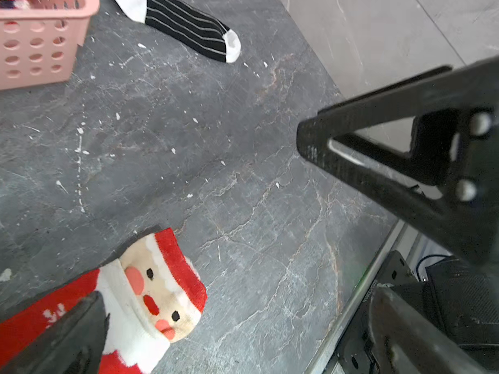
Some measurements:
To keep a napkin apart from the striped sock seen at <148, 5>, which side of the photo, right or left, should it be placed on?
right
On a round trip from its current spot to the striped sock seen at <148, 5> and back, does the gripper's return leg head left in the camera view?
no
